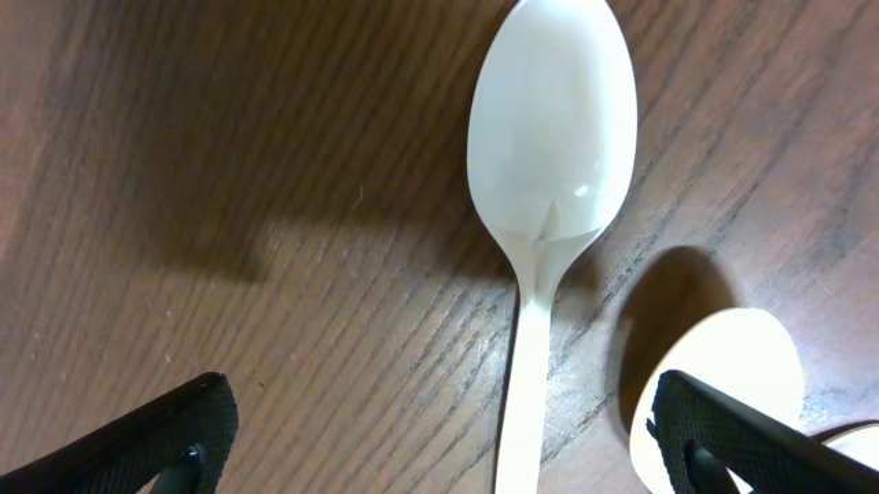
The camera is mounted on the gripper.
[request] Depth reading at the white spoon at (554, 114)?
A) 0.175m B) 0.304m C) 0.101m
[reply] C)
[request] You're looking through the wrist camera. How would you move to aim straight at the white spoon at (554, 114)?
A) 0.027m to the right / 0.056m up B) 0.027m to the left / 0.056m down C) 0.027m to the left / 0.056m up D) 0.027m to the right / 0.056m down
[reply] A)
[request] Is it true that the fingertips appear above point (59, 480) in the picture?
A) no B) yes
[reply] B)
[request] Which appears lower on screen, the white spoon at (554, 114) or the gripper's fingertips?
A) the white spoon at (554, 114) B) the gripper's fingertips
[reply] B)
